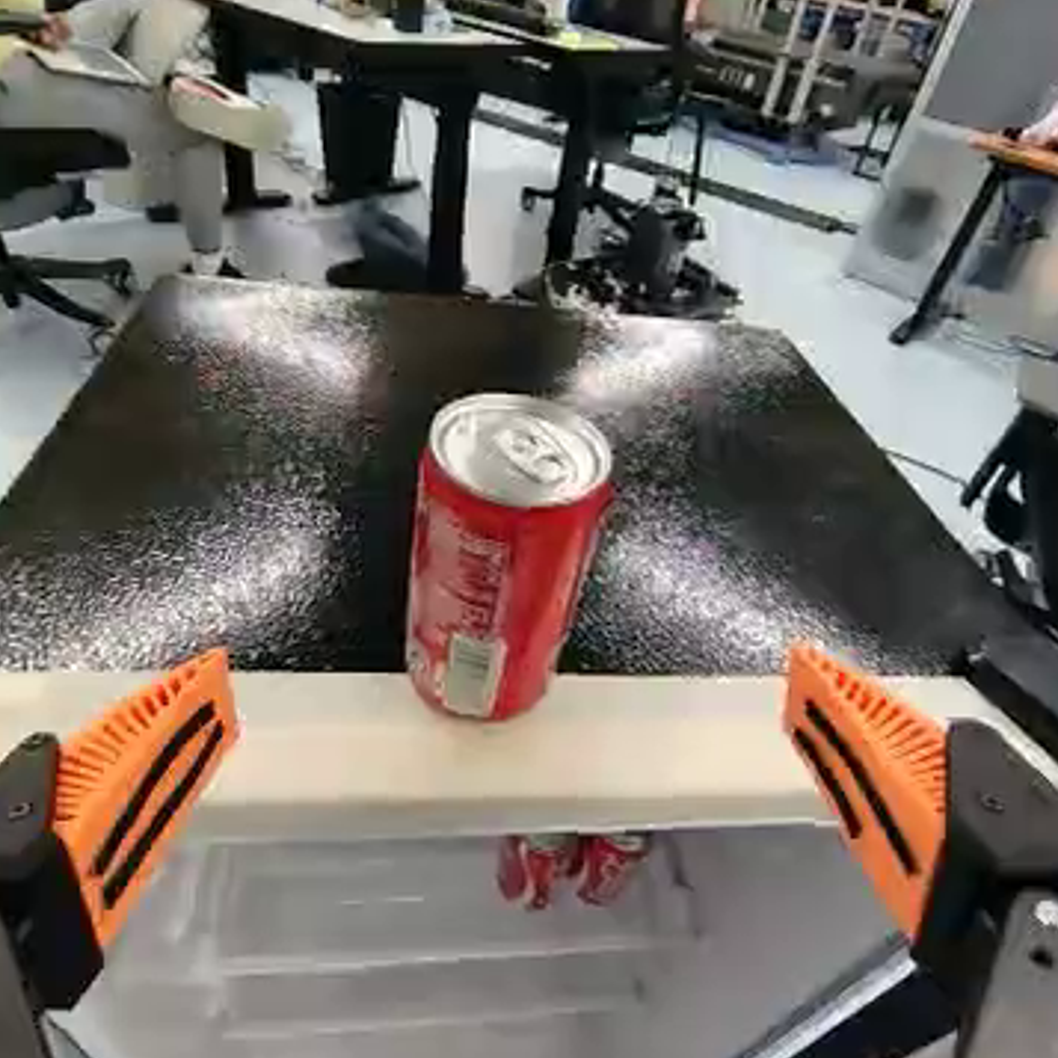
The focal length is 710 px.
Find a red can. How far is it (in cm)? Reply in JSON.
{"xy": [514, 475], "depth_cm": 19.5}
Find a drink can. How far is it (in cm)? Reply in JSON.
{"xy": [611, 854], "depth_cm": 52.3}
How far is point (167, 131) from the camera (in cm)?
162.5
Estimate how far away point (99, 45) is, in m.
1.621
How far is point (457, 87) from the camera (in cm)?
187.2
